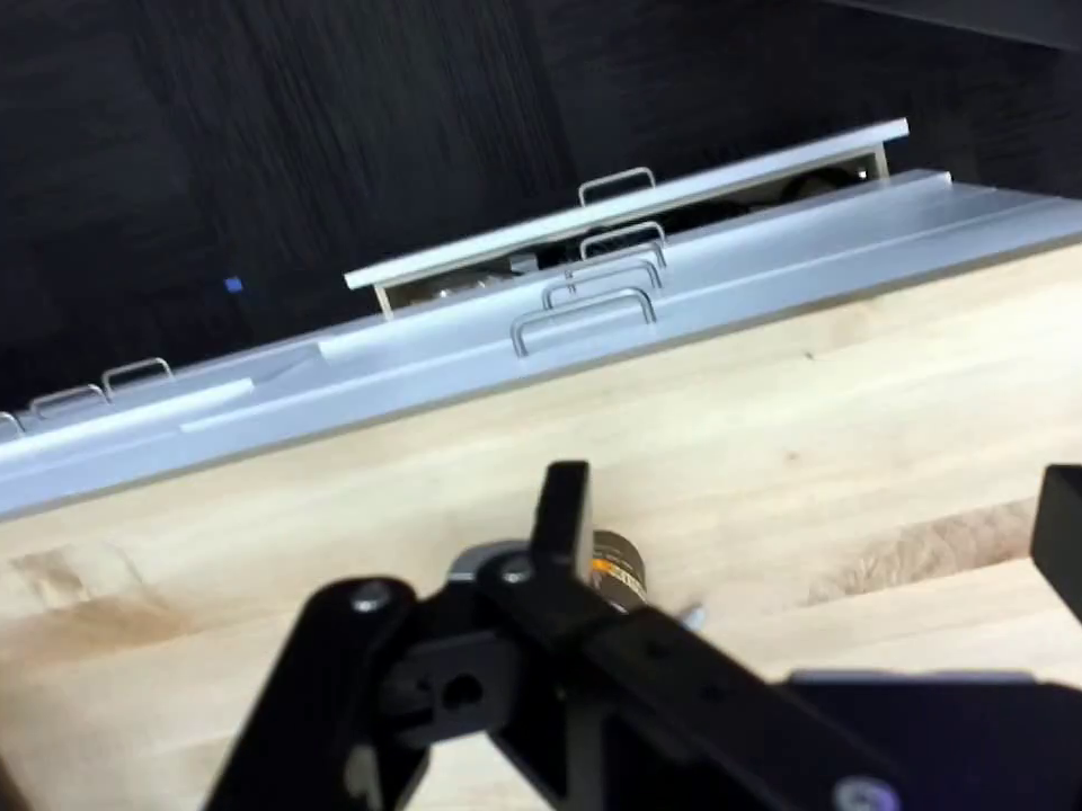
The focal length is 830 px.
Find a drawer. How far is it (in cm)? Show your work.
Location: (623, 208)
Opposite edges: (348, 284), (883, 146)
Apparent size = sqrt((883 - 348)^2 + (284 - 146)^2) = 553 px
Actual size ≈ 75.3 cm
Depth = focal length * actual size / apparent size = 830 * 75.3 / 553 = 113.0 cm
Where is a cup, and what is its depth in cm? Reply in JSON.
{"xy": [618, 568], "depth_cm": 50.3}
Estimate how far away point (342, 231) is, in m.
1.404
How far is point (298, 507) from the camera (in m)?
0.539
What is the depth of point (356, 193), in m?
1.384
